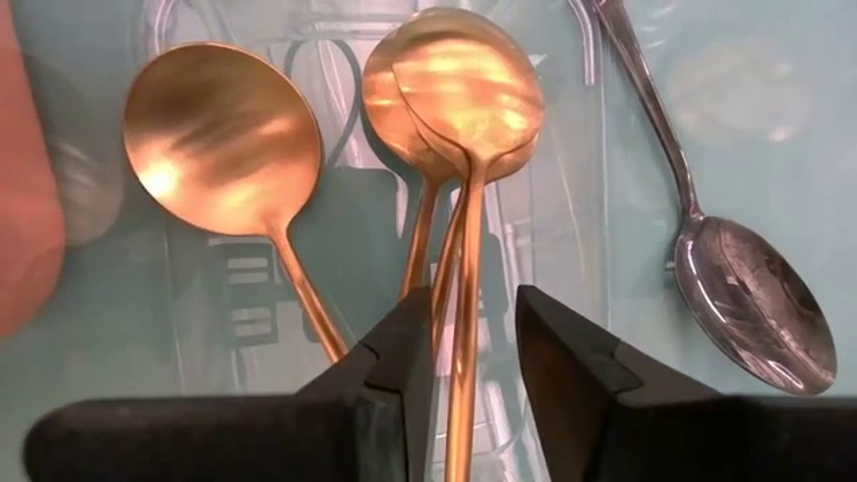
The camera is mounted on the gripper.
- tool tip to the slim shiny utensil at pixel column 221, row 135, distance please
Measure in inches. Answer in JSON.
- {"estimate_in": 3.2}
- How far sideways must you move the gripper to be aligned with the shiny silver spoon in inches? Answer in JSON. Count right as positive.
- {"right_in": 4.1}
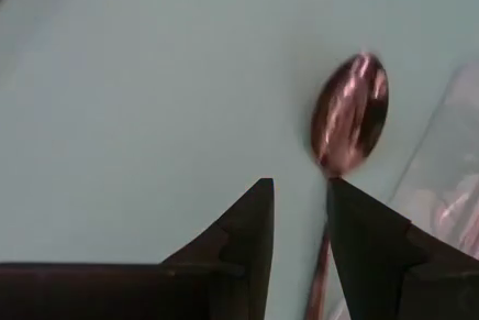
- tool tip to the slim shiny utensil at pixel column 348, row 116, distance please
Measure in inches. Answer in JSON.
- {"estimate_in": 3.9}
